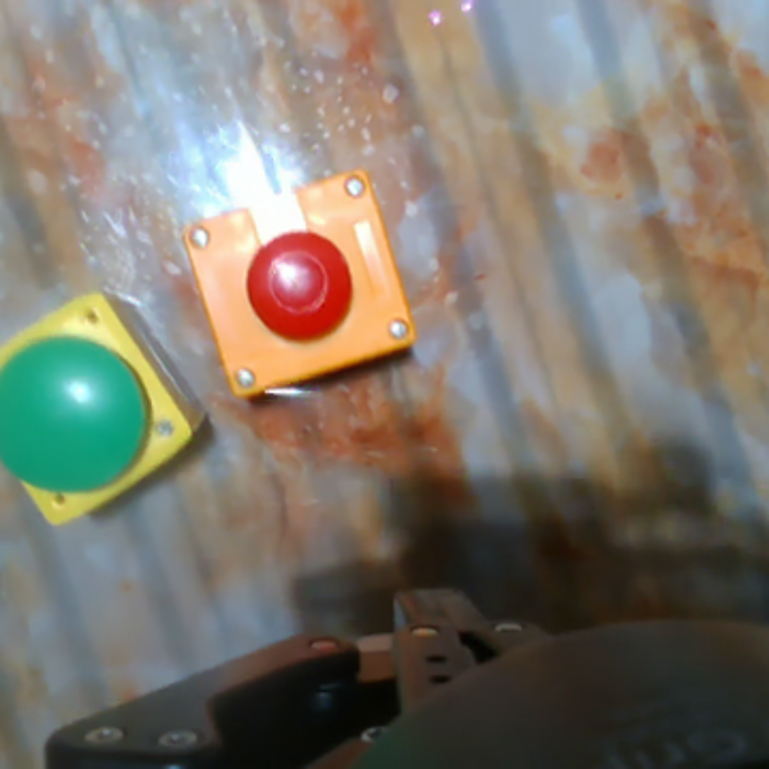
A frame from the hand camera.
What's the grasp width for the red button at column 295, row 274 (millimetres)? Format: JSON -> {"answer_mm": 39}
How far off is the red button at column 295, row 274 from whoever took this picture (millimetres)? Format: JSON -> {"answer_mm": 363}
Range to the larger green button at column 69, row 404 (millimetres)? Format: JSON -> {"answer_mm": 361}
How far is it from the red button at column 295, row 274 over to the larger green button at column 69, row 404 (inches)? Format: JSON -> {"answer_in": 3.9}
